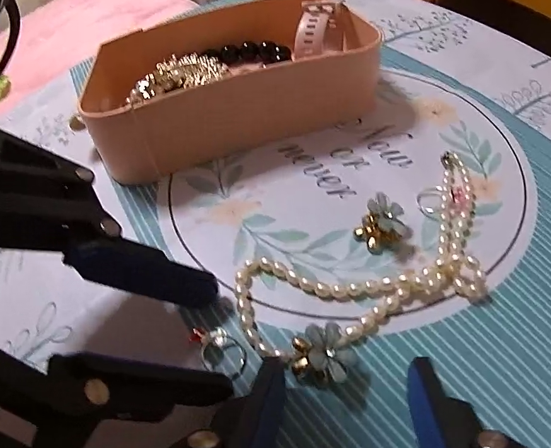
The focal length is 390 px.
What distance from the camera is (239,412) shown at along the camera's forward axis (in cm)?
8.6

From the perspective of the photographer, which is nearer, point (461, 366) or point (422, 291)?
point (461, 366)

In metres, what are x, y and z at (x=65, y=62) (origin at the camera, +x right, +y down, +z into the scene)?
(-0.487, -0.368, 0.727)

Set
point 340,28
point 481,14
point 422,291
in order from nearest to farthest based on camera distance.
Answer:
point 422,291
point 340,28
point 481,14

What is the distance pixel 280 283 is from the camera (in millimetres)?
155

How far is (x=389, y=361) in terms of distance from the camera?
0.419 ft

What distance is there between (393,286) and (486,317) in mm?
40

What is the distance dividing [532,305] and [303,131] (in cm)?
14.9

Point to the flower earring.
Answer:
(323, 362)

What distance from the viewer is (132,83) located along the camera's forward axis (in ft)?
0.905

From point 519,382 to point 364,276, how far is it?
75 millimetres

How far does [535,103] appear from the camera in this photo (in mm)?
220

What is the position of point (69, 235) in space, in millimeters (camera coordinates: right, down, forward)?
(-72, 2, 120)

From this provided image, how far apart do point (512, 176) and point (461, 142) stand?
37mm

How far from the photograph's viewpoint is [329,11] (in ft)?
0.671

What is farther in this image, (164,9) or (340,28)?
(164,9)

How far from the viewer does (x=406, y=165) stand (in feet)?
0.618

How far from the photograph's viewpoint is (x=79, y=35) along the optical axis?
0.842 m
